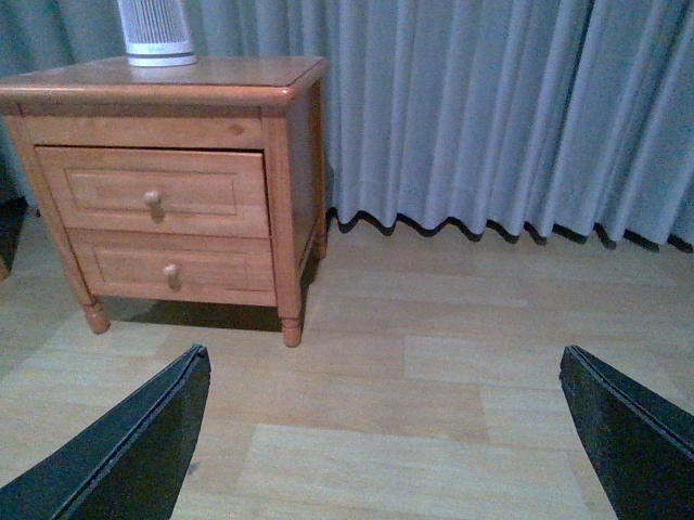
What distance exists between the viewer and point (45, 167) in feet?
2.253

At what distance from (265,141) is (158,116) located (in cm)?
16.0

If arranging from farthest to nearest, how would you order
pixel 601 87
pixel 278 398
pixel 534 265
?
pixel 534 265, pixel 601 87, pixel 278 398

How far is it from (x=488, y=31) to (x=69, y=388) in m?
1.079

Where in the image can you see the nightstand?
(164, 79)

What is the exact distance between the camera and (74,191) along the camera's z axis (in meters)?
0.705

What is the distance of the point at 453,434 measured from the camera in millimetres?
698

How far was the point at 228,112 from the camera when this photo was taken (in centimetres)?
62.1

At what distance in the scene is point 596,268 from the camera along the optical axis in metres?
1.120

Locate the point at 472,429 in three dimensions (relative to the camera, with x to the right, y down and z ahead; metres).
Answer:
(0.205, 0.271, 0.707)

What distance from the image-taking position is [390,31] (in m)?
0.921

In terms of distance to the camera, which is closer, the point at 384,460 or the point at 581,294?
the point at 384,460

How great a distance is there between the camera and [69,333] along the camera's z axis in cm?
91.3

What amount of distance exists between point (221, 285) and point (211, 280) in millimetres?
19

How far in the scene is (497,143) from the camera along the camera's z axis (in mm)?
999

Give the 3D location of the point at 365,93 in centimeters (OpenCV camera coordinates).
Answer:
(4.3, -39.8, 99.8)

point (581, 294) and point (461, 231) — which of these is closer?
point (581, 294)

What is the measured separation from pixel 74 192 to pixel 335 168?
0.606 m
